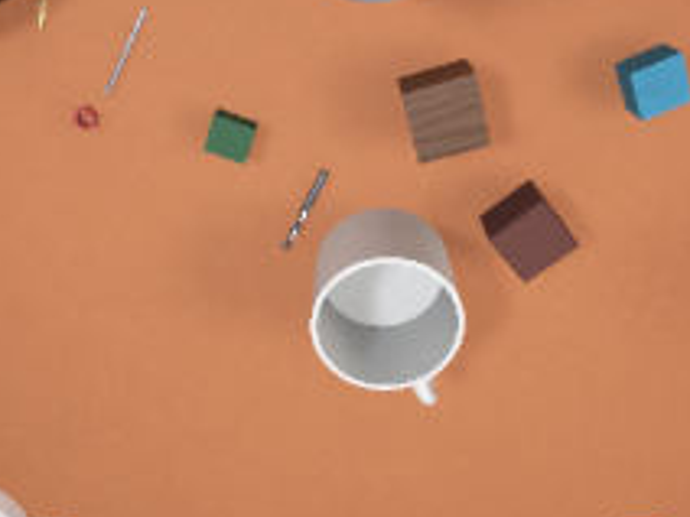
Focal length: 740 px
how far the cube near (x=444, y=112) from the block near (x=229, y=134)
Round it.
13 cm
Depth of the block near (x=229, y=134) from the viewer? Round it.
46 cm
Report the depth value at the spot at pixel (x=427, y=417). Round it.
56 cm
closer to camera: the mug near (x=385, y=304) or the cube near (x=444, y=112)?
The cube
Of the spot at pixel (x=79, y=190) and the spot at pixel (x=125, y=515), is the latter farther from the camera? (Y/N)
Y
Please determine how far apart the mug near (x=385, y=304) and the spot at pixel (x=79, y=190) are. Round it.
22 cm
